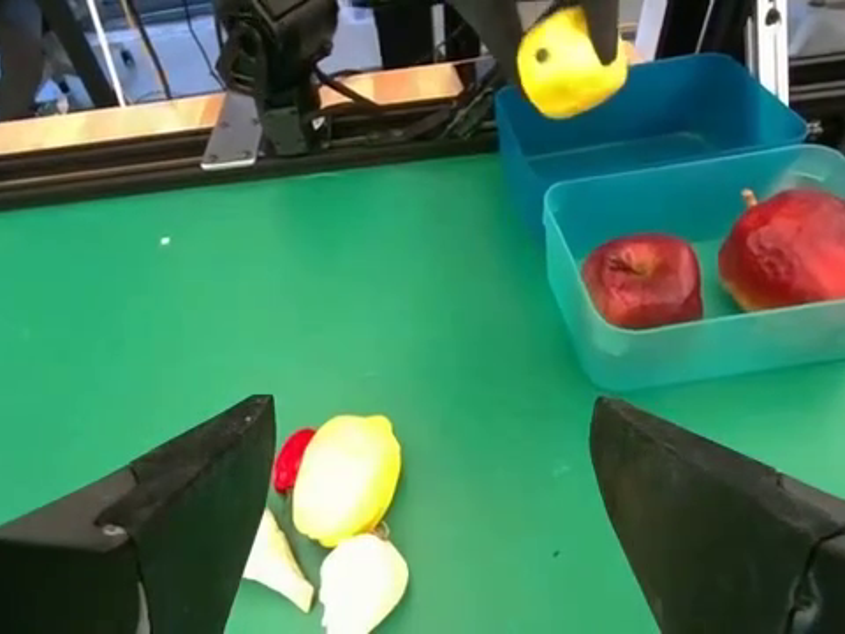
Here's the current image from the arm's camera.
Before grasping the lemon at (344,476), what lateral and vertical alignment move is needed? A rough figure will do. left 3 cm; down 11 cm
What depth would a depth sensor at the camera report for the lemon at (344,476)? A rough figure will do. around 28 cm
